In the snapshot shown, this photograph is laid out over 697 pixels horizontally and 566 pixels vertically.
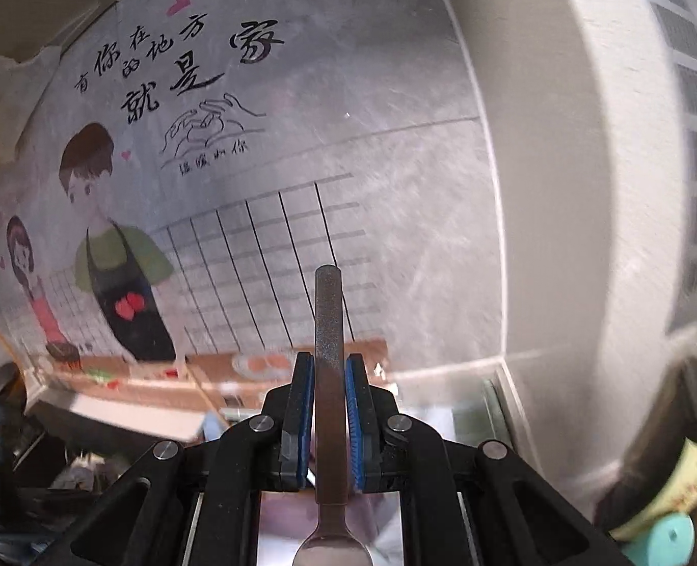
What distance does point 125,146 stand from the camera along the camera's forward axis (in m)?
0.31

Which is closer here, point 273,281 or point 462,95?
point 462,95

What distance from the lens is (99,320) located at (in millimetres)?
446

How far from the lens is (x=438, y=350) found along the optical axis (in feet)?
1.23

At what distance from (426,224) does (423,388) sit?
8.22 inches

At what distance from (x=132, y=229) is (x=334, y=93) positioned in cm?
32.4

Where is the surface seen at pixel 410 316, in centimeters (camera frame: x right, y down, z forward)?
(7.3, 3.9, 35.9)

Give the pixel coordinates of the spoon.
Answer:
(331, 446)

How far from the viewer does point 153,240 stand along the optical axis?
0.36 metres

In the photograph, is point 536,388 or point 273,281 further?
point 273,281

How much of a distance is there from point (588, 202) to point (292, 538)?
373 mm

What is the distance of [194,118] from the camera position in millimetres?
291

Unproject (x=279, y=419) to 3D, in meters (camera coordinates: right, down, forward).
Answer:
(-0.019, 0.039, 0.081)

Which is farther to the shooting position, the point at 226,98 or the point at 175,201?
the point at 175,201

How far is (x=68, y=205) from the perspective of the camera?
357 millimetres

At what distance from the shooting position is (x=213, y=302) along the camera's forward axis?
0.39m

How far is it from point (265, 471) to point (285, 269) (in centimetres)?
30.0

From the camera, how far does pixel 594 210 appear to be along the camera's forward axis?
0.12 metres
